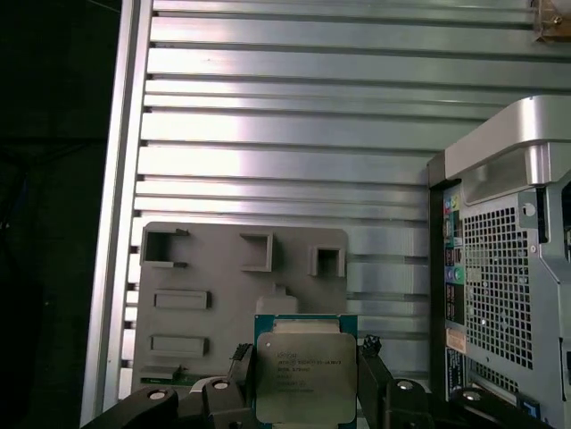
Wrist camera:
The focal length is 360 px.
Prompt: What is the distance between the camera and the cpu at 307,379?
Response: 14.9 centimetres.

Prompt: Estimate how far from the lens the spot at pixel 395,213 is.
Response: 38.6 centimetres.

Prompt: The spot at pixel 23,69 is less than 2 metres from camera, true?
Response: Yes.

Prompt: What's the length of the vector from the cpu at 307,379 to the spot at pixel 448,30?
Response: 42.6 centimetres.

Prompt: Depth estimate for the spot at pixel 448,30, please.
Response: 40.7 centimetres.

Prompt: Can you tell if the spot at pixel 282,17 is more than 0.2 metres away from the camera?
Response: Yes.

